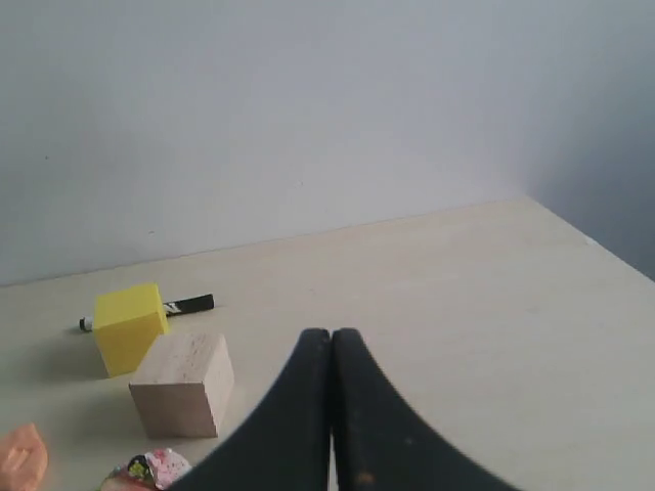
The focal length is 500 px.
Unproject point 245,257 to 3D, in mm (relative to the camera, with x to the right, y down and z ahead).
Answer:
(-110, 43, 685)

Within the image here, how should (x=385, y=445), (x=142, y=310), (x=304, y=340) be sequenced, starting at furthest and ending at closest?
(x=142, y=310) → (x=304, y=340) → (x=385, y=445)

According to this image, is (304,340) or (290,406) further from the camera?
(304,340)

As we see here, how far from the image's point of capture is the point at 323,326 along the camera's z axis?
0.529 m

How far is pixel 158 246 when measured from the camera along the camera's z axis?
69.9 cm

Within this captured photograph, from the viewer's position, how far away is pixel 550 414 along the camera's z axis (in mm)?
400

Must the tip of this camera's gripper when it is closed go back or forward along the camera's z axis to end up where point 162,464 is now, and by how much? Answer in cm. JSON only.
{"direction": "forward", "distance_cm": 22.0}

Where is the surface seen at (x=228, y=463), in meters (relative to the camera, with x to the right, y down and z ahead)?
(-0.013, 0.031, 0.066)

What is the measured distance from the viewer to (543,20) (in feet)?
2.139

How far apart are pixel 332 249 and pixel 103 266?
1.034 feet

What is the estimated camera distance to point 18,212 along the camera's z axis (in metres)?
0.646

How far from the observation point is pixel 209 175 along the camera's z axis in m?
0.667

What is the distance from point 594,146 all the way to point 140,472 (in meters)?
0.717

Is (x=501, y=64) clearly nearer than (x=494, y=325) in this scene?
No

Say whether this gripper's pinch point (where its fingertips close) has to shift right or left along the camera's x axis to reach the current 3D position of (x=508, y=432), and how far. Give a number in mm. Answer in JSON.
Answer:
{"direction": "right", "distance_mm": 137}

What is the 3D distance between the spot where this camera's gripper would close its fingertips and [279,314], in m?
0.445

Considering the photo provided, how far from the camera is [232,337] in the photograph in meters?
0.528

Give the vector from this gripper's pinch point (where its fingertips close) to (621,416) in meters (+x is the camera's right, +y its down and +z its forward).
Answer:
(0.225, 0.113, 0.271)

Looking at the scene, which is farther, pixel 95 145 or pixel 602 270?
pixel 95 145

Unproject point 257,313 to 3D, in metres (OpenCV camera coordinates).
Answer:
(-0.076, 0.098, 0.562)

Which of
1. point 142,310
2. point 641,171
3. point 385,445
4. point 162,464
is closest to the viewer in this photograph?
point 385,445

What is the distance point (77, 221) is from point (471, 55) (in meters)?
0.556

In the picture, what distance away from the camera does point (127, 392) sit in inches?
18.47

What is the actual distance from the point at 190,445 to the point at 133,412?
0.072 metres

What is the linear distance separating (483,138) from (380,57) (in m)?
0.192

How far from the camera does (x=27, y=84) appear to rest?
583 mm

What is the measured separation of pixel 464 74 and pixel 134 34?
1.340ft
